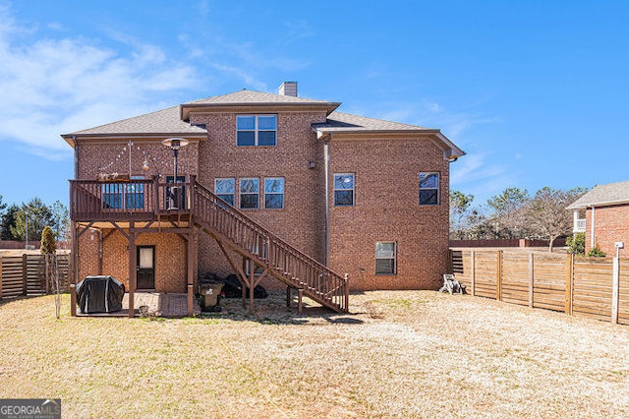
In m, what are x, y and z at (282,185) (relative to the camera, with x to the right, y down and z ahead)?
(-1.44, -1.08, 17.39)

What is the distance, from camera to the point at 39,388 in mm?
6316

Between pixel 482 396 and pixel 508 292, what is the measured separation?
930 centimetres

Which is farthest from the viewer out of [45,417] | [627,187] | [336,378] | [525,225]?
[525,225]

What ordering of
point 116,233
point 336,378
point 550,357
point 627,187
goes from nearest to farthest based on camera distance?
point 336,378 < point 550,357 < point 116,233 < point 627,187

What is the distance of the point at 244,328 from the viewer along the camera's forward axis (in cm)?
1046

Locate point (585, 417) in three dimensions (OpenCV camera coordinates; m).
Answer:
(3.97, 3.05, 5.68)

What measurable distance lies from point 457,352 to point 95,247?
14221 mm

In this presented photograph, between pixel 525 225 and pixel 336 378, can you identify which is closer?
pixel 336 378

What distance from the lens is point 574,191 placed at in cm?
5025

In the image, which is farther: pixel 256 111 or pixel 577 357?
pixel 256 111

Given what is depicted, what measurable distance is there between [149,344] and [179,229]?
13.8 ft

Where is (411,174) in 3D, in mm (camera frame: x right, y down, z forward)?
(4272, -1539, 17062)

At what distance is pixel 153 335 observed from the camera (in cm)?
944

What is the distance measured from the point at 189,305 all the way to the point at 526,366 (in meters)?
8.99

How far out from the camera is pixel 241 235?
40.9 ft

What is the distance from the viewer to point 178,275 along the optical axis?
16.0 m

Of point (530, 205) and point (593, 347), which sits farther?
point (530, 205)

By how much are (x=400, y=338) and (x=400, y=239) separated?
25.6 feet

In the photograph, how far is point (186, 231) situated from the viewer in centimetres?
1202

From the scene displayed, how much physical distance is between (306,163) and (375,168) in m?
3.14

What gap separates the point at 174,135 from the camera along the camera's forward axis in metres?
15.9

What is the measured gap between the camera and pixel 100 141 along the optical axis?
16.1 metres
